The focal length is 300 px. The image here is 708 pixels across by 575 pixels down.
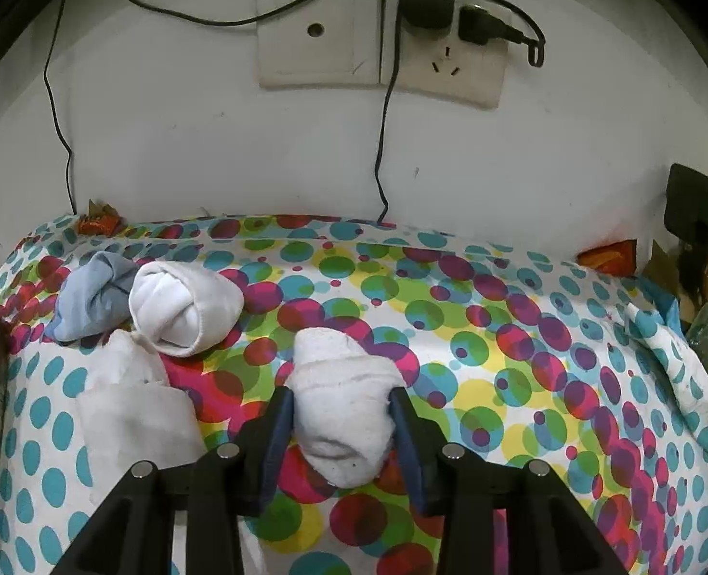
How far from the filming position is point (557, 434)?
11.7cm

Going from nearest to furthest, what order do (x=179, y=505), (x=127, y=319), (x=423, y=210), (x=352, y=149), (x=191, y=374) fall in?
1. (x=179, y=505)
2. (x=191, y=374)
3. (x=127, y=319)
4. (x=352, y=149)
5. (x=423, y=210)

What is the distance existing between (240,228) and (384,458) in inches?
8.30

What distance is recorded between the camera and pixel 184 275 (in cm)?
13.0

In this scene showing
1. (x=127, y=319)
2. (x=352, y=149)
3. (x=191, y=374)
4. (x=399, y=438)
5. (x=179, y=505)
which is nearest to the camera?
(x=179, y=505)

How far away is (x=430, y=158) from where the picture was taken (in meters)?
0.206

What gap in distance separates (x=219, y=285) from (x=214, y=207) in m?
0.143

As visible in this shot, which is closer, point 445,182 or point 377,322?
point 377,322

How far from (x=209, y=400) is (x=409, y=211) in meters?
0.202

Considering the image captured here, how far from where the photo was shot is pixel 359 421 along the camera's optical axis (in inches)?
3.60

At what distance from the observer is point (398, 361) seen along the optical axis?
5.93 inches

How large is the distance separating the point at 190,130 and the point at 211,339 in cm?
18.5

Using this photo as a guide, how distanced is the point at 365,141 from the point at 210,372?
187 millimetres

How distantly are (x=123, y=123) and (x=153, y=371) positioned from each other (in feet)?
0.832

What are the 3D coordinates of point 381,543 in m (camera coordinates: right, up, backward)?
(0.013, -0.100, -0.084)

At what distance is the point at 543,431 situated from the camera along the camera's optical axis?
4.70 inches

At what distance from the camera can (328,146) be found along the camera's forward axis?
8.18 inches

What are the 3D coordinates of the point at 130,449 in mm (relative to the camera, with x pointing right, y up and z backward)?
(-74, -52, -66)

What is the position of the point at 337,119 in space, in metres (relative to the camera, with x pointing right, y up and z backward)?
(-0.010, 0.124, -0.193)

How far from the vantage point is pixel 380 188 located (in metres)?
0.226

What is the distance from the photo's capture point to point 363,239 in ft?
0.749

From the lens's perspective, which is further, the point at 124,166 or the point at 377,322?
the point at 124,166
